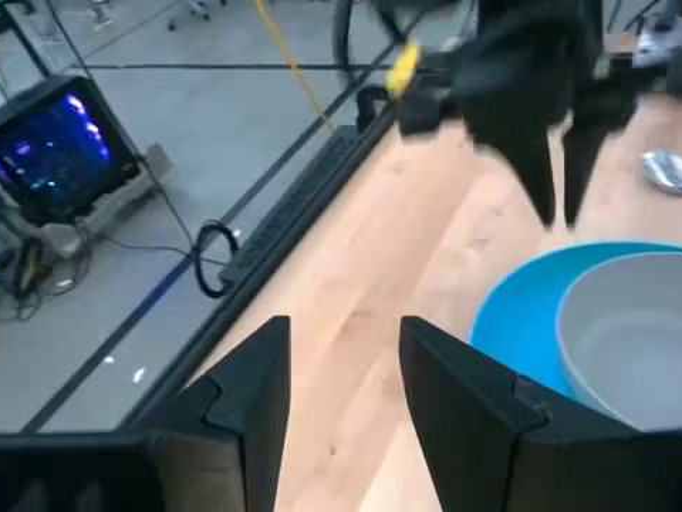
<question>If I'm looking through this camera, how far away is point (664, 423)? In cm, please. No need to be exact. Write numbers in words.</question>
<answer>Thirty-three centimetres.</answer>
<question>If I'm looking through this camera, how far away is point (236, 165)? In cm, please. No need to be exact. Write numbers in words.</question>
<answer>Two hundred forty-one centimetres.</answer>
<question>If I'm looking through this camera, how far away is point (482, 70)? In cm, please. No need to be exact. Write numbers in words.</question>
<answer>Twenty-two centimetres.</answer>
